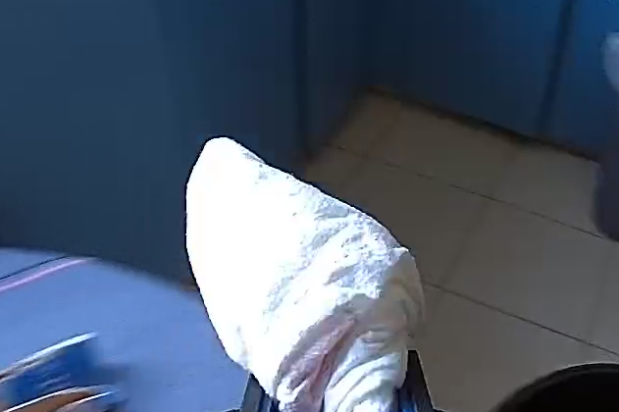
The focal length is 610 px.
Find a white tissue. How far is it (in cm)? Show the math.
Position in the image: (313, 297)
Opposite edges: (234, 360), (404, 248)
Span in pixels = √((404 − 234)² + (360 − 248)²) = 204 px
True span ≈ 3.8 cm
Distance = focal length × true span ÷ span in pixels = 610 × 3.8 ÷ 204 = 11.4 cm
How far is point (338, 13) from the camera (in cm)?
124.6
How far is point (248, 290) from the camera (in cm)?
11.2
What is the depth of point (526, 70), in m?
1.326
